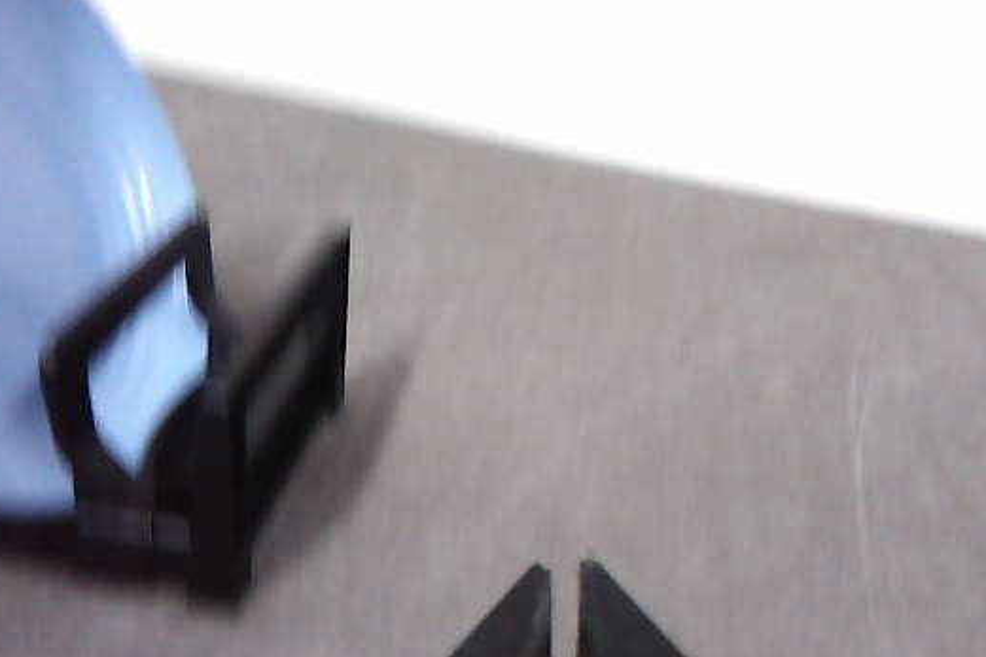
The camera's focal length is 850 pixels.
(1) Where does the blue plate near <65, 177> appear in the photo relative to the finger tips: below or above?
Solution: above
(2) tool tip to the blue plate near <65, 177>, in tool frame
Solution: left: 188 millimetres, up: 29 millimetres, forward: 226 millimetres
